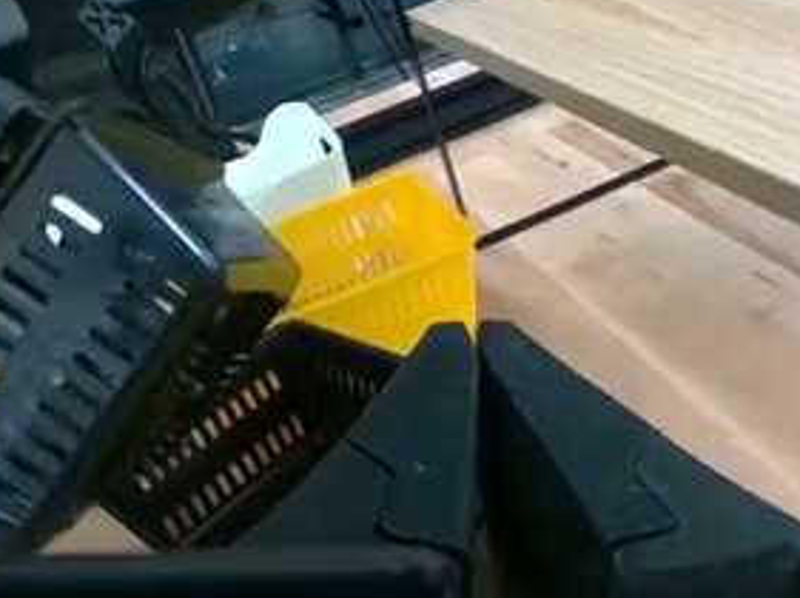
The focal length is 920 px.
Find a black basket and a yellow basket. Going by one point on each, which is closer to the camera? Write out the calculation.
Black basket: pixel (217, 471), depth ≈ 36.2 cm
Yellow basket: pixel (382, 243), depth ≈ 52.4 cm
Comparison: 36.2 < 52.4
Closer: black basket
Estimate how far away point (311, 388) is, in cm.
37.0
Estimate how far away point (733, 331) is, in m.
0.41
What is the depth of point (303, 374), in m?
0.37
